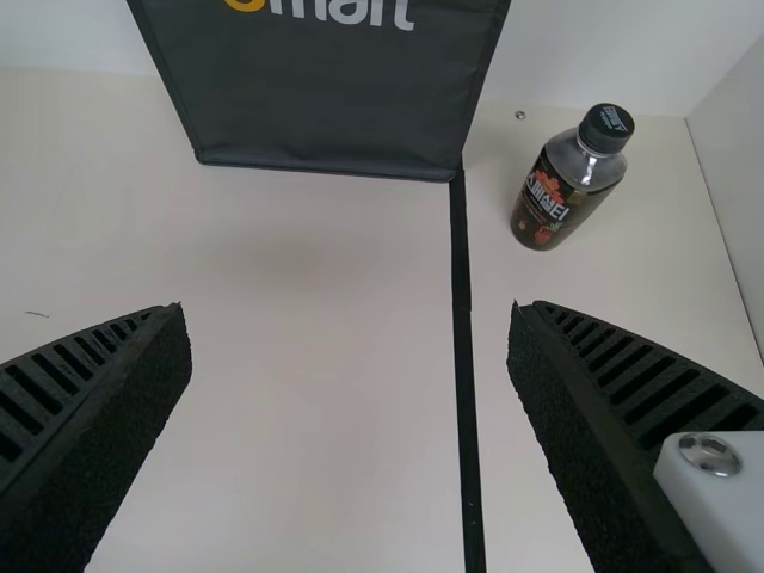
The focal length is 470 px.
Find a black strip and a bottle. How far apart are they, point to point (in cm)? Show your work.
Black strip: pixel (460, 247), depth ≈ 50.2 cm
Bottle: pixel (579, 166), depth ≈ 39.5 cm
Difference in the image plane ≈ 10.3 cm
Depth difference = 50.2 - 39.5 = 10.7 cm
Straight-line distance = √(difference in the image plane² + depth difference²) = √(10.3² + 10.7²) = 14.9 cm
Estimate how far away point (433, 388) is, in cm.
43.6
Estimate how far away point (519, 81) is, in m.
0.568
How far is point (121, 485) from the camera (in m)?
0.082
